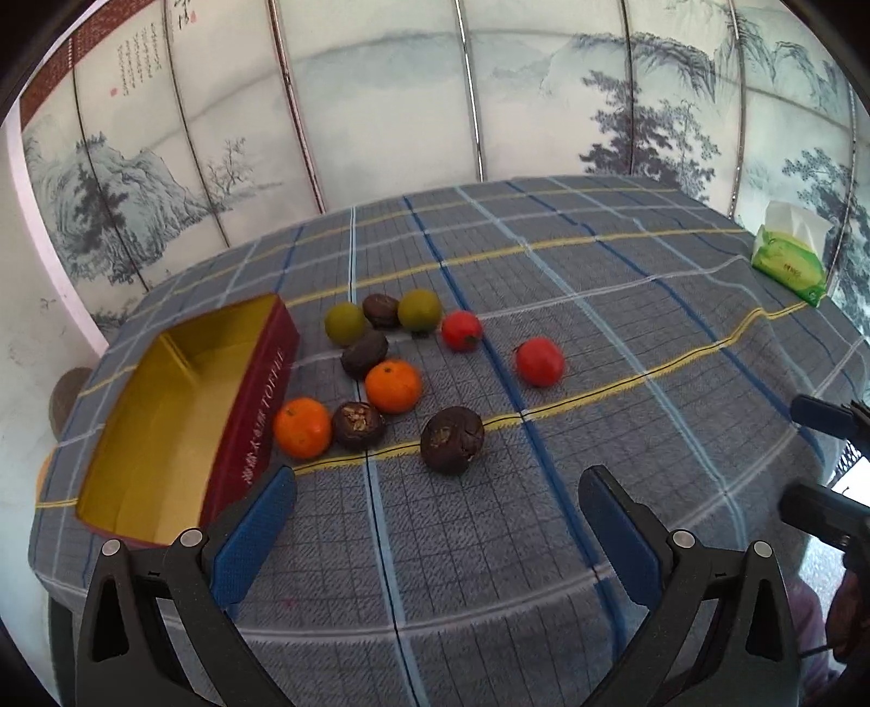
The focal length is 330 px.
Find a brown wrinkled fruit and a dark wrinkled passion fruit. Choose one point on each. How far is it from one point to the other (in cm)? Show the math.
Brown wrinkled fruit: pixel (451, 438), depth ≈ 17.8 cm
Dark wrinkled passion fruit: pixel (367, 352), depth ≈ 23.9 cm
Gap across the image ≈ 7.7 cm
Depth gap = 23.9 - 17.8 = 6.1 cm
Straight-line distance = √(gap across the image² + depth gap²) = √(7.7² + 6.1²) = 9.8 cm
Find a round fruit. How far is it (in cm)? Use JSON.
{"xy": [300, 426], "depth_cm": 19.5}
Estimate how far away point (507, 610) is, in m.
0.129
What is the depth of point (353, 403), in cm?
21.2
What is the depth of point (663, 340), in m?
0.237
